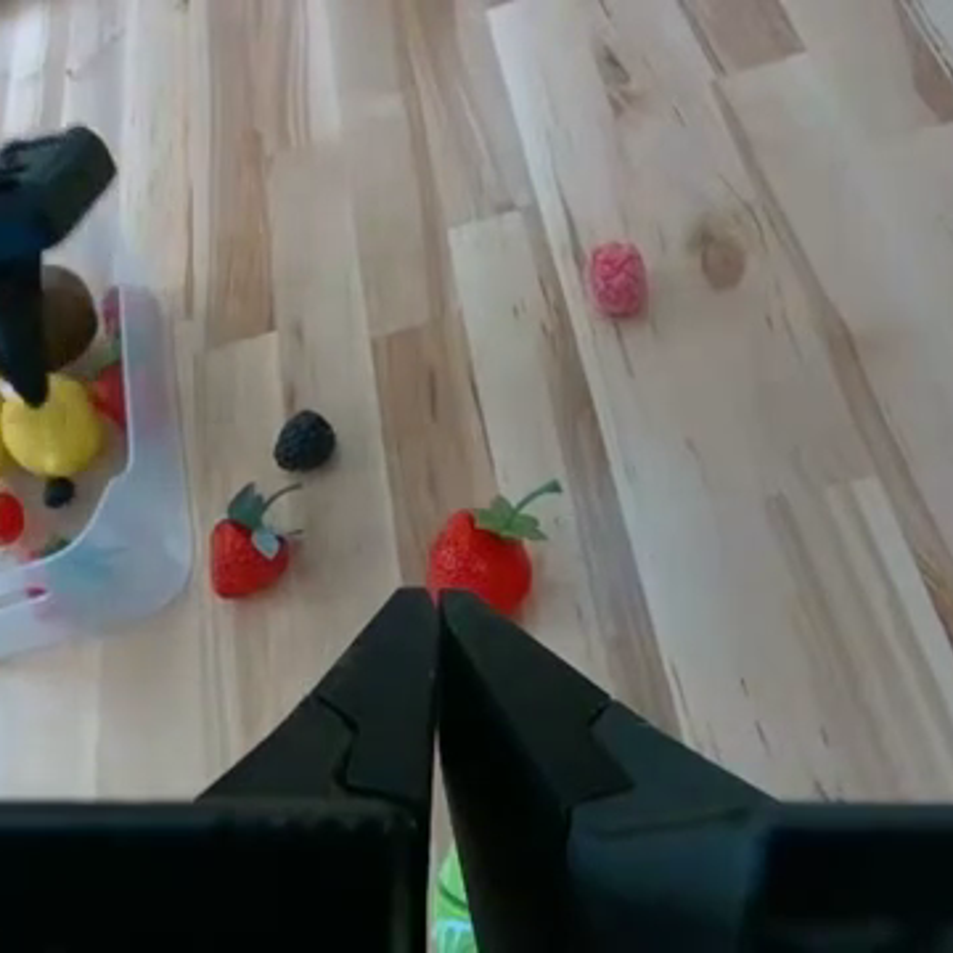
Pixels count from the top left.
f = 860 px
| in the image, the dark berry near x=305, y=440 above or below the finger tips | above |
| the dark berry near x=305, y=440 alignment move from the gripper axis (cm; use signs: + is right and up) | -3.7, -4.8 |
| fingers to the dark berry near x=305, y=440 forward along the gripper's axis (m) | 0.241 |
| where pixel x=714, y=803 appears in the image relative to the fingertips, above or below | below |
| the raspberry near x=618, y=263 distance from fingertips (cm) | 27.9 |
